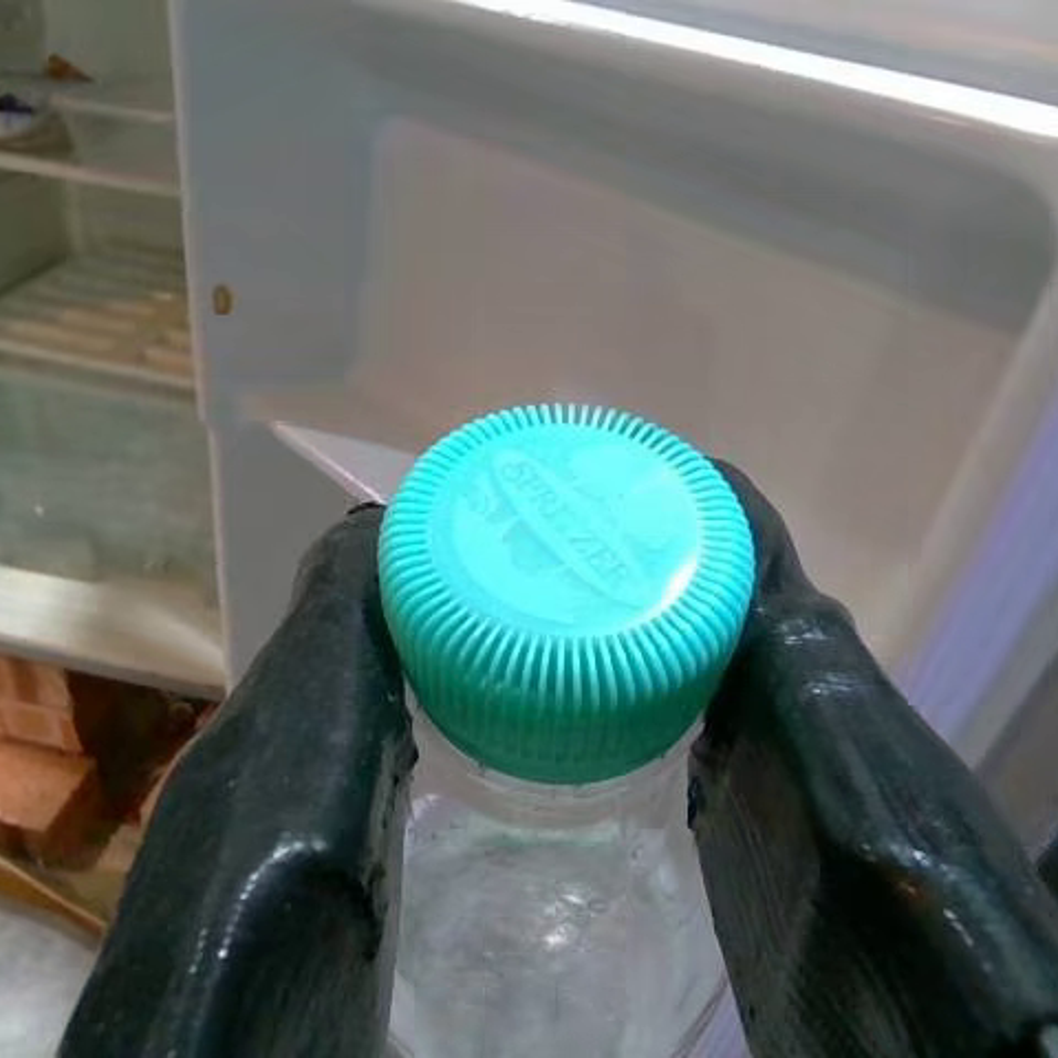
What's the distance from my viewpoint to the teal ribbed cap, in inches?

2.9 in

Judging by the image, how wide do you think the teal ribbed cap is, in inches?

1.2 in

